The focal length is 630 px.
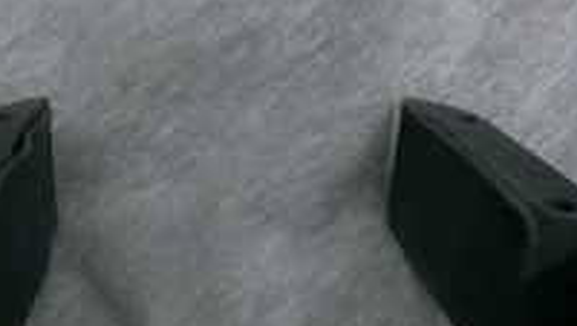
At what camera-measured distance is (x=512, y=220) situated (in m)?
0.07

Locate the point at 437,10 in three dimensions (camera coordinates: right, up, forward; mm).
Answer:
(24, 26, 111)

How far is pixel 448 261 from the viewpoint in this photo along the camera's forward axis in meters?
0.09

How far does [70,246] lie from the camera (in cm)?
8.8

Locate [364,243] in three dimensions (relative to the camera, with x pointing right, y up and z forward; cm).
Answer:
(1.0, -1.2, 9.7)

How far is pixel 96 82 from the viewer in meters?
0.10

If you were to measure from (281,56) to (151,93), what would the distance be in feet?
0.07

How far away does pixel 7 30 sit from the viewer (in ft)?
0.31

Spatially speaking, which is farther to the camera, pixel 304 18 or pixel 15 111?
pixel 304 18

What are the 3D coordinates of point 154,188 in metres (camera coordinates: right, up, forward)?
(-0.020, -0.004, 0.093)

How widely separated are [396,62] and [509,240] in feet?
0.13

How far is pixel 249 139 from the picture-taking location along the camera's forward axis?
97 millimetres

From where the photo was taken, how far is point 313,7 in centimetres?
10.6

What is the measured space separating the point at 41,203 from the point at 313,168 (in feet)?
0.13

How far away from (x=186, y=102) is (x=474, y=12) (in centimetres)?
5.2

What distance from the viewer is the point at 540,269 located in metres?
0.07

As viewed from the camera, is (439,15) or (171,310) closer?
(171,310)

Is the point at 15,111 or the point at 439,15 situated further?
the point at 439,15

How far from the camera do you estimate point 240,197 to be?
0.308 feet

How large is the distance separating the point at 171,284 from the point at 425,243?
1.38 inches

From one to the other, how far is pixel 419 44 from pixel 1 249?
0.07m
